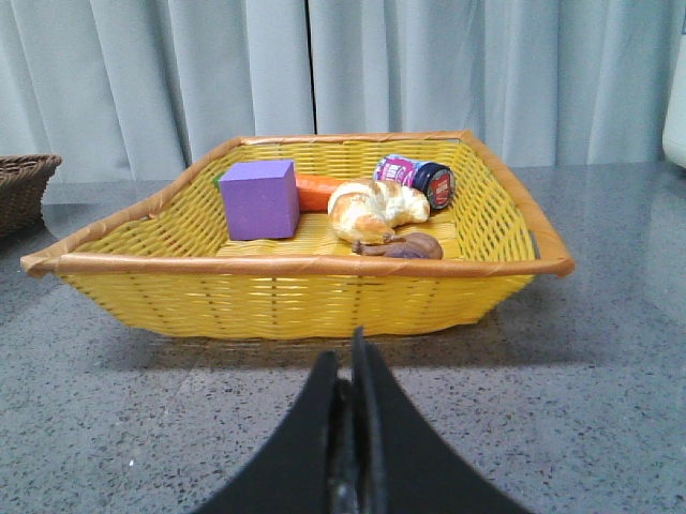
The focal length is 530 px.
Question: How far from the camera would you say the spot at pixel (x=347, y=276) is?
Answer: about 27 centimetres

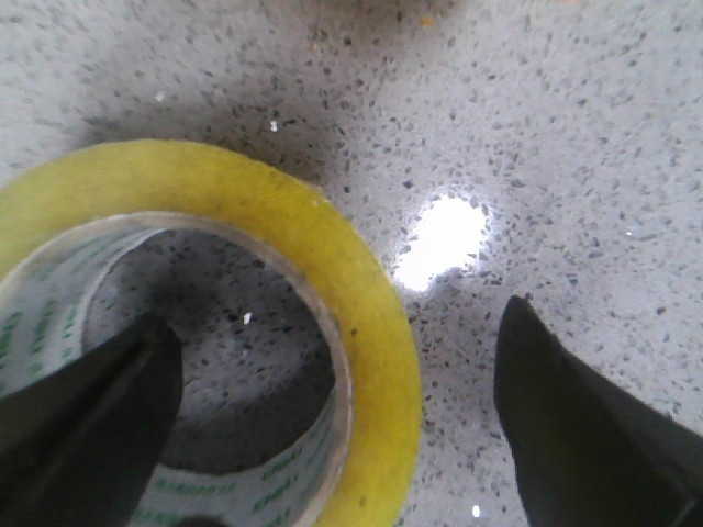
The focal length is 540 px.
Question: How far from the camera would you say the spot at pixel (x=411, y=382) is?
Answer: about 11 centimetres

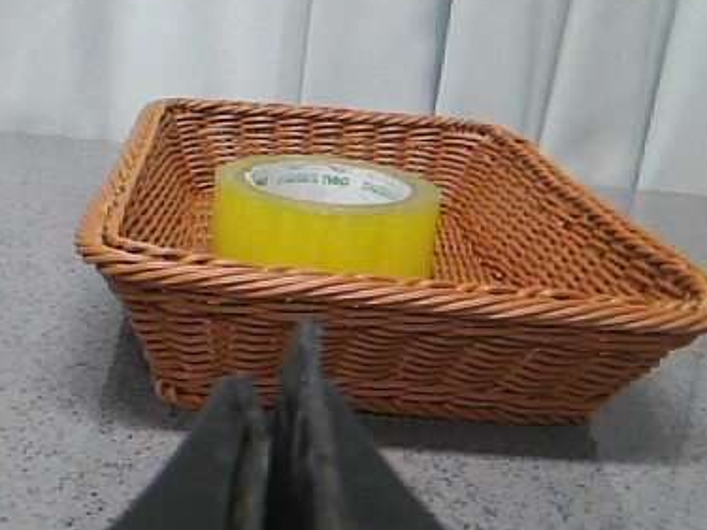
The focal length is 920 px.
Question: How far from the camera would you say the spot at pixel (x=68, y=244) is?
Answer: about 52 centimetres

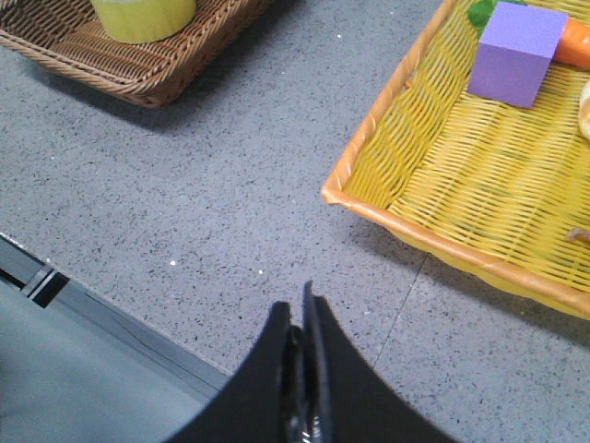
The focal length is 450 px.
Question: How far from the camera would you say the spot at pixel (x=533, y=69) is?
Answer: about 38 centimetres

